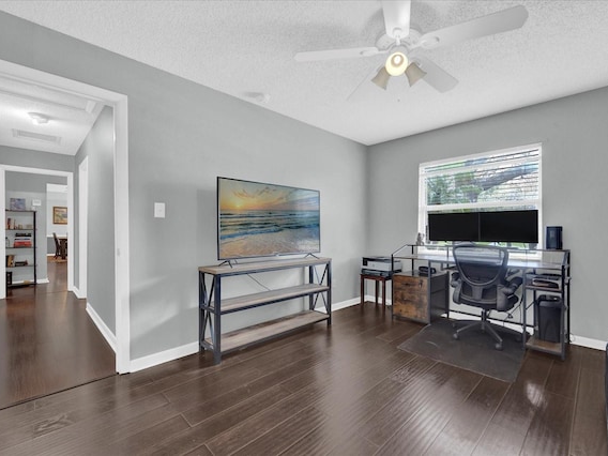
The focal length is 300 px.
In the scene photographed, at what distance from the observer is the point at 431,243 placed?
4079 millimetres

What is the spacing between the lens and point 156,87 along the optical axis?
105 inches

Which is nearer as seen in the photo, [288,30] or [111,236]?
[288,30]

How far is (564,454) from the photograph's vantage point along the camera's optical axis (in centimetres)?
151

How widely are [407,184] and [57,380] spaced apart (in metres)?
4.35

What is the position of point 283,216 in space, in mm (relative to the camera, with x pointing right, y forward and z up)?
(-227, 3370, 126)

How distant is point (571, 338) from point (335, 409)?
269 centimetres

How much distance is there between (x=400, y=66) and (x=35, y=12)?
235 centimetres

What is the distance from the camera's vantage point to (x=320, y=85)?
9.43ft

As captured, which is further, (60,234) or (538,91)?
(60,234)

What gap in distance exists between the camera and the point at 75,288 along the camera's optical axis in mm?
5564

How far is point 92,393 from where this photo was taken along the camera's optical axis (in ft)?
7.22

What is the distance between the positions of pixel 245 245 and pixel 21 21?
2.21 meters

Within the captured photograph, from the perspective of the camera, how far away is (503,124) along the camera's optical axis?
11.3 feet

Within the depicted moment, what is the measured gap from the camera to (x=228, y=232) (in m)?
2.89

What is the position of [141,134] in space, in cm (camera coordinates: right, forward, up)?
(-135, 258, 79)

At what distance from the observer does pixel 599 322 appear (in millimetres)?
2793

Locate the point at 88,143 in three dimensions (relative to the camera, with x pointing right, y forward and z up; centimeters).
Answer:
(-294, 423, 115)

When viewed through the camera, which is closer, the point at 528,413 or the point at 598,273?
the point at 528,413

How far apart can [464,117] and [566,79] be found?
3.41ft

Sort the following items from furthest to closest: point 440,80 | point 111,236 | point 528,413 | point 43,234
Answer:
1. point 43,234
2. point 111,236
3. point 440,80
4. point 528,413

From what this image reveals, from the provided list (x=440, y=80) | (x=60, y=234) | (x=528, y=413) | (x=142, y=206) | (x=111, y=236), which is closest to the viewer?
(x=528, y=413)

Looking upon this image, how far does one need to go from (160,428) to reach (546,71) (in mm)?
3960
